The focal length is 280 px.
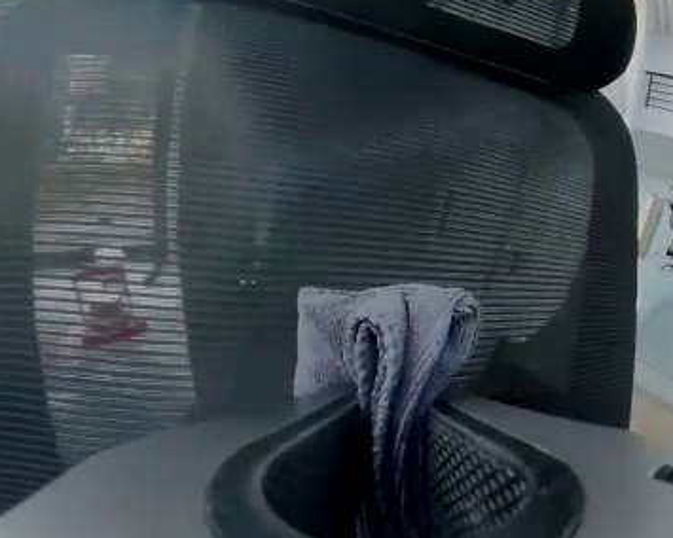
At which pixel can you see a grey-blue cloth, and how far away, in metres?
(395, 391), 0.084 metres

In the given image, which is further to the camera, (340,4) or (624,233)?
(624,233)

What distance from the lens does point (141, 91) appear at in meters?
0.142

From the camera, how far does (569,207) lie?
205 millimetres

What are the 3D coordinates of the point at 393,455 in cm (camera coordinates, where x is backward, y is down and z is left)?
(-8.4, 6.1, -1.7)

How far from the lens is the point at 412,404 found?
0.083 metres

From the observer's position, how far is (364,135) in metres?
0.173

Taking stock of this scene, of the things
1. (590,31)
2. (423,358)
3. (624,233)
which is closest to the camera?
(423,358)

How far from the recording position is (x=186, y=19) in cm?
13.6

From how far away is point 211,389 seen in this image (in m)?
0.155

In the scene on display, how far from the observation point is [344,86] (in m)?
0.167

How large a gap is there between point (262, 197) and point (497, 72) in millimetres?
204

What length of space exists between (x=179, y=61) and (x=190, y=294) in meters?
0.140

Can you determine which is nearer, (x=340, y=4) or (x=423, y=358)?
(x=423, y=358)

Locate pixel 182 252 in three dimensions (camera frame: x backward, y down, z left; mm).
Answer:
(-154, -8, 85)

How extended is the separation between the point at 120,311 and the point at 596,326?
34.7cm

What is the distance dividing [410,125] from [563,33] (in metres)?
0.159

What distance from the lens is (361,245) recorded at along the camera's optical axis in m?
0.163
